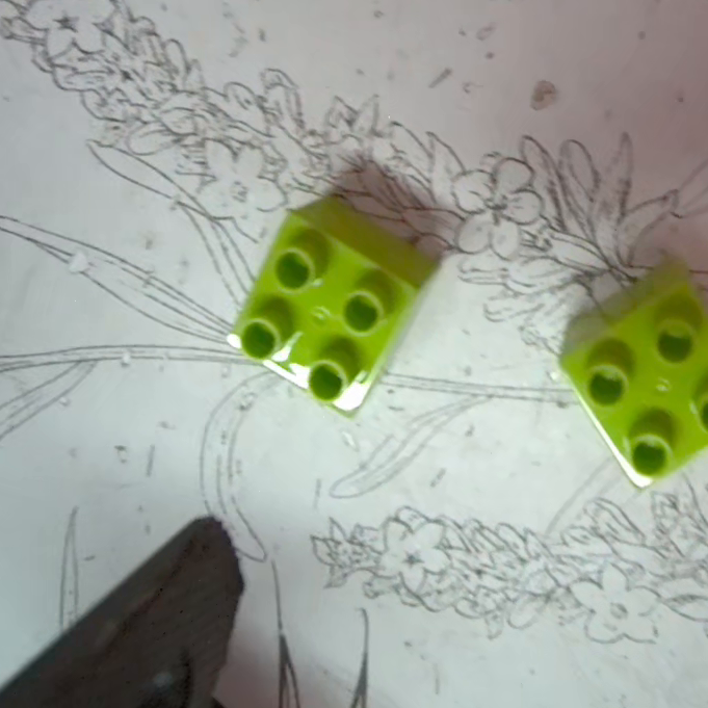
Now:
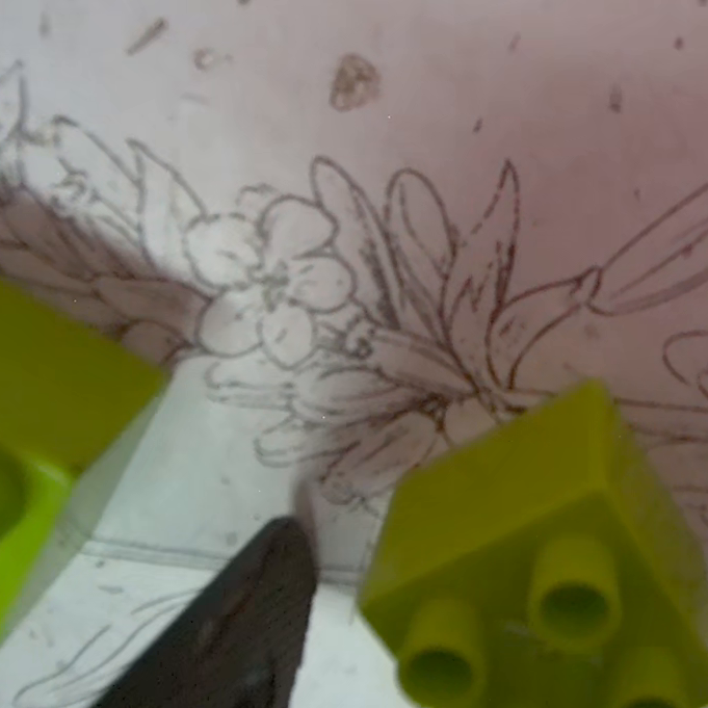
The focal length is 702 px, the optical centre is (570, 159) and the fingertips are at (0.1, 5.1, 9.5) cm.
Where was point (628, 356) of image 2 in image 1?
[695, 242]
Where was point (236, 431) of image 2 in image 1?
[474, 300]
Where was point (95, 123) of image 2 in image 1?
[410, 124]
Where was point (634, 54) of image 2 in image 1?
[689, 71]
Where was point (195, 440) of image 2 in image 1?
[450, 306]
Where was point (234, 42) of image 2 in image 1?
[484, 78]
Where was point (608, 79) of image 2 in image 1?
[676, 85]
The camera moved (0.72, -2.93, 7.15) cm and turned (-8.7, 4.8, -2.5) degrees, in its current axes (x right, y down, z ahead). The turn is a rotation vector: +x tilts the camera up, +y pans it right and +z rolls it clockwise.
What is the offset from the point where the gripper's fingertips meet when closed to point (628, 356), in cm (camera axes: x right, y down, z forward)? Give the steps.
Match in image 1: (695, 242)
Lens distortion: small
Without the rotation = (695, 242) rotated by (8.7, -4.8, 2.5) degrees = (633, 139)
Parallax in y = 139 - 356 = -217 px
Pixels from centre = 139 - 159 = -20 px
Depth = (focal length × move down - pixels from centre × move ahead) / parallax = (702 × (-2.93) - (-20) × 7.15) / (-217) = (-2056.86 - (-143)) / (-217) = -1913.86 / (-217) = 8.8 cm
Right of the camera ≈ 0.7 cm
Down from the camera ≈ 2.3 cm
From the fingertips = (right, down, depth) - fingertips = (0.7, 2.3, 8.8) - (0.1, 5.1, 9.5) = (0.6, -2.8, -0.7) cm
Between the fingers? no
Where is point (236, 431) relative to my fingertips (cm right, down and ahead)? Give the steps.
Match in image 1: (474, 300)
Lens distortion: small
Without the rotation = (474, 300) rotated by (8.7, -4.8, 2.5) degrees = (412, 187)
Parallax in y = 187 - 431 = -244 px
Pixels from centre = 187 - 159 = 28 px
Depth = (focal length × move down - pixels from centre × move ahead) / parallax = (702 × (-2.93) - 28 × 7.15) / (-244) = (-2056.86 - 200.2) / (-244) = -2257.06 / (-244) = 9.3 cm
Right of the camera ≈ -4.4 cm
Down from the camera ≈ 3.4 cm
From the fingertips = (right, down, depth) - fingertips = (-4.4, 3.4, 9.3) - (0.1, 5.1, 9.5) = (-4.5, -1.7, -0.2) cm
Between the fingers? maybe
